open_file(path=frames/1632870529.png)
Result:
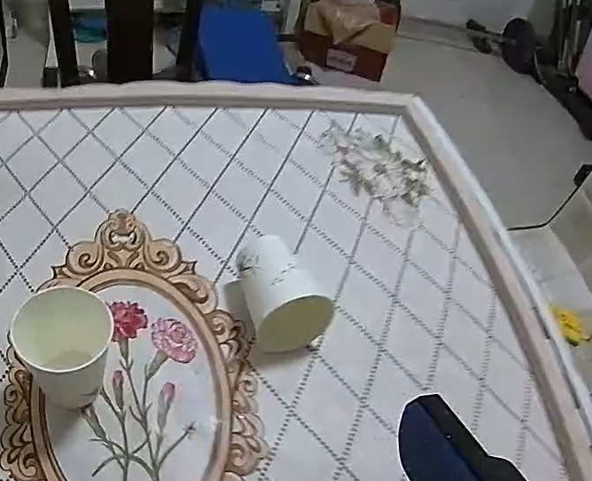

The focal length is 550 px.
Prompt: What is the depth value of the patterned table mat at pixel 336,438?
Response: 44.8 cm

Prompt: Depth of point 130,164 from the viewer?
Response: 60.7 cm

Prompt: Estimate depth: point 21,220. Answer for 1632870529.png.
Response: 51.7 cm

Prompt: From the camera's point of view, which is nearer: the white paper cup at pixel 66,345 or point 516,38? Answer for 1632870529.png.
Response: the white paper cup at pixel 66,345

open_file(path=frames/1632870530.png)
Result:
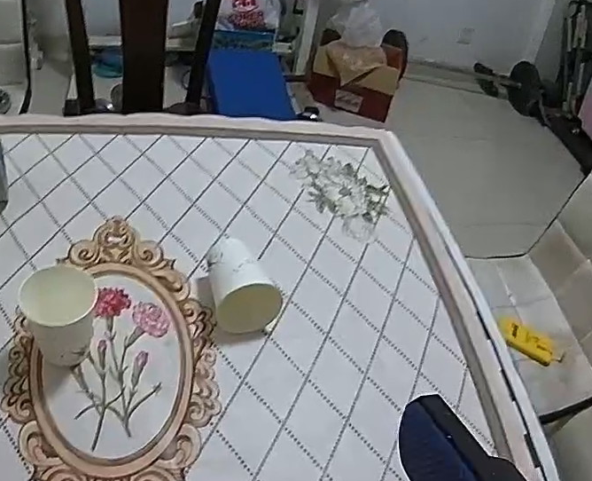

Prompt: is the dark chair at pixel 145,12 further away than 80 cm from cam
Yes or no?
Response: yes

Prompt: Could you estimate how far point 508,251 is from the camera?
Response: 198.7 cm

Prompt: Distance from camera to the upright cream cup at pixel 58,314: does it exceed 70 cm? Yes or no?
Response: no

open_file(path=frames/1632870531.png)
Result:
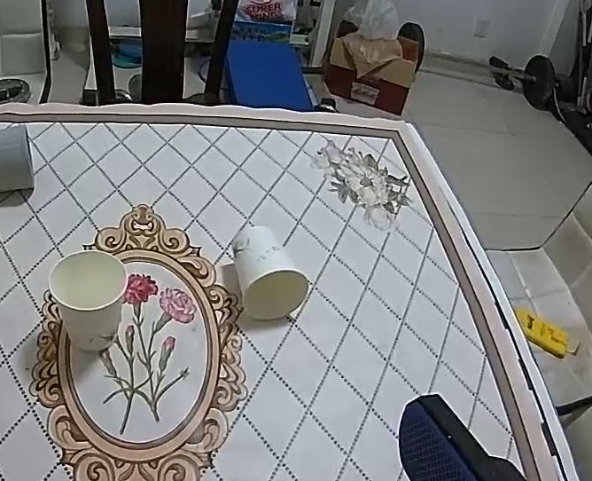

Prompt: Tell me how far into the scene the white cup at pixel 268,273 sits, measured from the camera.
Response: 56.0 cm

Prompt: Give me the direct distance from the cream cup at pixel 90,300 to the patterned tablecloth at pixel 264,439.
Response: 21.2 cm

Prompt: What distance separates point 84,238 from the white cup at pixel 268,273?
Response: 23.8 cm

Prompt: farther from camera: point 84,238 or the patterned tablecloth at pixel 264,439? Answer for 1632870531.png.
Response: point 84,238

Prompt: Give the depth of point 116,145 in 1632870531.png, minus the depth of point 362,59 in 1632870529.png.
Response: -150.0 cm

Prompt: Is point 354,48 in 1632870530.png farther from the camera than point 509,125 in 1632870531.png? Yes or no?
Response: no

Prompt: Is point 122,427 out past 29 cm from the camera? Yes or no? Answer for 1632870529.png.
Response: yes

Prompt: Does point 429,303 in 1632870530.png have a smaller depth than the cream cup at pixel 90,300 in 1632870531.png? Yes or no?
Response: no

